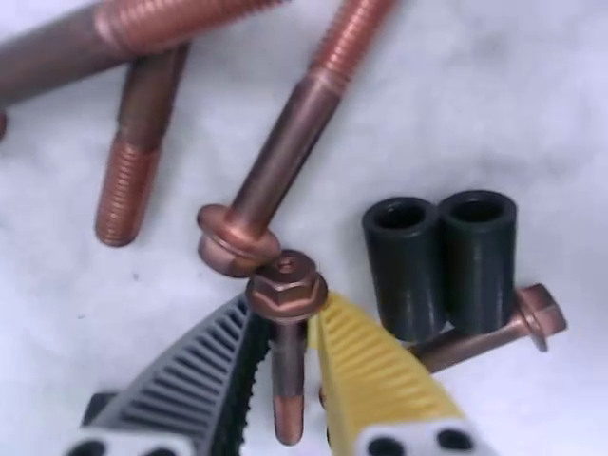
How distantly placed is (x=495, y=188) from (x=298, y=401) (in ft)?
0.26

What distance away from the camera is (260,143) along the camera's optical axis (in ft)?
0.33

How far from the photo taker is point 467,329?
0.11 meters

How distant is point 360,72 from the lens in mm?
96

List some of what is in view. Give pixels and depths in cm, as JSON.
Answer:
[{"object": "white worktop", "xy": [494, 95], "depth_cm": 10.0}, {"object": "copper bolt", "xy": [287, 381], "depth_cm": 11.9}]

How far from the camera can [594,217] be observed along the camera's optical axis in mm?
118

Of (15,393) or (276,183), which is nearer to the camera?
(276,183)

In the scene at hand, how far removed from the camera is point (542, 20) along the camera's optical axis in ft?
0.30

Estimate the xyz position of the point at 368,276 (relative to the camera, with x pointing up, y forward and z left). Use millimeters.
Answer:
(-13, 123, -18)

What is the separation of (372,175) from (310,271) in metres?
0.03

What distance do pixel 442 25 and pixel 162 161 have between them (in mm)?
69

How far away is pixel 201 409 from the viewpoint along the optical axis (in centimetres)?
8.5

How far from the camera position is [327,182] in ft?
0.35

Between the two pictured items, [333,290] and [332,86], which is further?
[333,290]

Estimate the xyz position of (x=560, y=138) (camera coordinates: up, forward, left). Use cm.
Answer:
(2.3, 10.7, -6.3)

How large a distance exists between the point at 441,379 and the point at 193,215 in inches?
3.88

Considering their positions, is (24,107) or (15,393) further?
(15,393)

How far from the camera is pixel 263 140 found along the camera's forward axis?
0.10m
